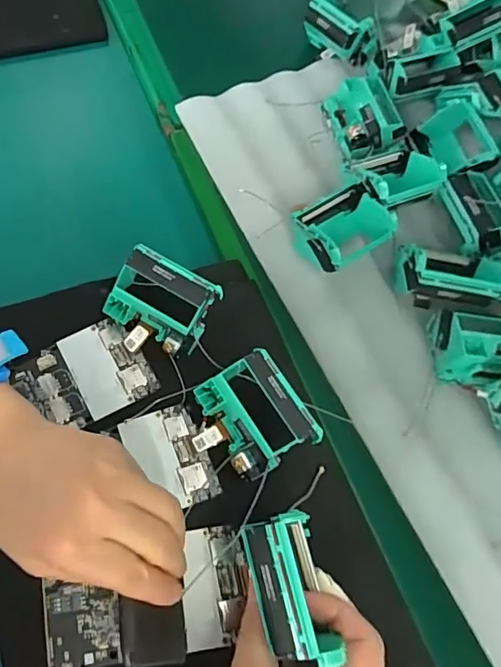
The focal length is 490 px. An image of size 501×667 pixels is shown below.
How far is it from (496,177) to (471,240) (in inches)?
2.62

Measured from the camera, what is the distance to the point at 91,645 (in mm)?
276

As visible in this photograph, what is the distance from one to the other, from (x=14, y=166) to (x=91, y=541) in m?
0.538

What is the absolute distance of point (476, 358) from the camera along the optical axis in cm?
41.0

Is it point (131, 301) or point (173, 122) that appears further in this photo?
point (173, 122)

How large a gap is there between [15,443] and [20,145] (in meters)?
0.472

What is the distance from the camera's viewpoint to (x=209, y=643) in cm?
29.5

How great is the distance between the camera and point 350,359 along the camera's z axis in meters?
0.417

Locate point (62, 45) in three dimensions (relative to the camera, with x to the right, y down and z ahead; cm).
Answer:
(-21.3, -31.5, 50.4)

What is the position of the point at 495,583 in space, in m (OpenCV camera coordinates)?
(0.155, 0.173, 0.388)

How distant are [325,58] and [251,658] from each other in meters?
0.546

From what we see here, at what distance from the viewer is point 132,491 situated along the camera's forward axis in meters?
0.235

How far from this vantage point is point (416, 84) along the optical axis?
1.717ft

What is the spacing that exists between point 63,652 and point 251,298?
0.276m

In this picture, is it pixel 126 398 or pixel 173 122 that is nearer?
pixel 126 398

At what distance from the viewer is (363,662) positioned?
0.255m

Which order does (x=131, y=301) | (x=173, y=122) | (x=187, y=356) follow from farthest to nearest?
(x=173, y=122) > (x=187, y=356) > (x=131, y=301)

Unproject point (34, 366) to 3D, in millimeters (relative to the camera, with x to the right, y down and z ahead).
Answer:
(-159, 24, 322)

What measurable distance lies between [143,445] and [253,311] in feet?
0.458

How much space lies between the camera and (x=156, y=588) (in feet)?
0.802

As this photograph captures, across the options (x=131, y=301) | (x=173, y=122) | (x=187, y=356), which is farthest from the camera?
(x=173, y=122)

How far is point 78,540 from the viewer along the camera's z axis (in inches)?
8.10
